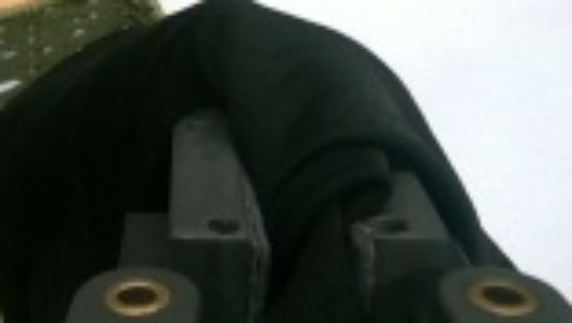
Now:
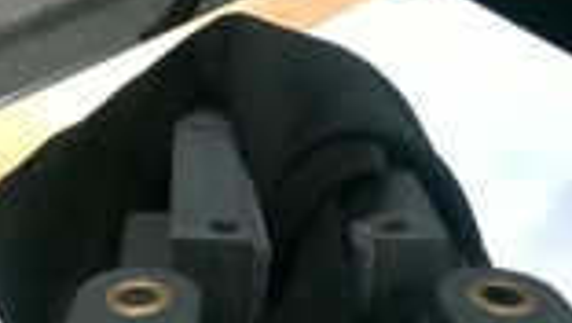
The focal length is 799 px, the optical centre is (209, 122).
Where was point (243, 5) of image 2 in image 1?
out of view
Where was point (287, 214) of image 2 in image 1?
on the gripper
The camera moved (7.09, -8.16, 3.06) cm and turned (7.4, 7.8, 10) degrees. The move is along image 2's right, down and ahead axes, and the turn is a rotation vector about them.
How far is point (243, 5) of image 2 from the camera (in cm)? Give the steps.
Same point in image 1: out of view, so can't triangulate
Depth by eye ≈ 79.2 cm
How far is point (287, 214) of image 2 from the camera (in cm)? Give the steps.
Same point in image 1: it moves with the camera, so can't triangulate
Depth by eye ≈ 9.2 cm
